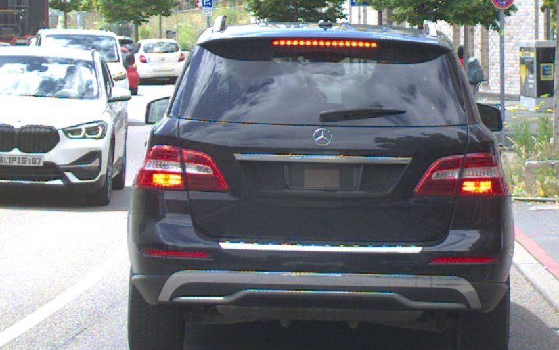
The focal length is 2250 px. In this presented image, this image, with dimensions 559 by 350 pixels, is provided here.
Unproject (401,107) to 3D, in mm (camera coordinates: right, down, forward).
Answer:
(579, -318, 10709)

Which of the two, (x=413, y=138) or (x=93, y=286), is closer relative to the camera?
(x=413, y=138)

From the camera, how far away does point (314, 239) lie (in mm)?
10340

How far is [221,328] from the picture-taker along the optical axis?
11.2m

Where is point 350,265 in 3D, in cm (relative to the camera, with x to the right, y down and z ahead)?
(32, 40, 1011)

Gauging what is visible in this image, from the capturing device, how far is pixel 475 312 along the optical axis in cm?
1033

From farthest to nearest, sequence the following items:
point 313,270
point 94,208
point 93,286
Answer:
point 94,208 → point 93,286 → point 313,270

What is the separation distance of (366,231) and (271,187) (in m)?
0.48

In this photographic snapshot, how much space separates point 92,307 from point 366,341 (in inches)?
141

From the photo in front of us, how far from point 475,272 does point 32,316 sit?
3.96 metres

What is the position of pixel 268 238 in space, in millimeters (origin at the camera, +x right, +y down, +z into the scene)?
(-51, 289, 10365)

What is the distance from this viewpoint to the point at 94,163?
2286 centimetres

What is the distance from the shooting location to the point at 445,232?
10326mm

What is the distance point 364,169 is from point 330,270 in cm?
48

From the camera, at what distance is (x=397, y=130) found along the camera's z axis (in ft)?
34.1

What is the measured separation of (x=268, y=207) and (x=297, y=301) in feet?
1.48

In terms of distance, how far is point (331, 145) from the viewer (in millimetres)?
10374

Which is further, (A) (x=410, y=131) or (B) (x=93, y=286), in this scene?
(B) (x=93, y=286)

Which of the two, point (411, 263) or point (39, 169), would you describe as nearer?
point (411, 263)

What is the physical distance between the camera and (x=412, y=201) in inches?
409

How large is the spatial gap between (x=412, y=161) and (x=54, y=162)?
12794 mm

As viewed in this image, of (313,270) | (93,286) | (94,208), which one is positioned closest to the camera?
(313,270)

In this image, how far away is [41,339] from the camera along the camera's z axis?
12.5 metres
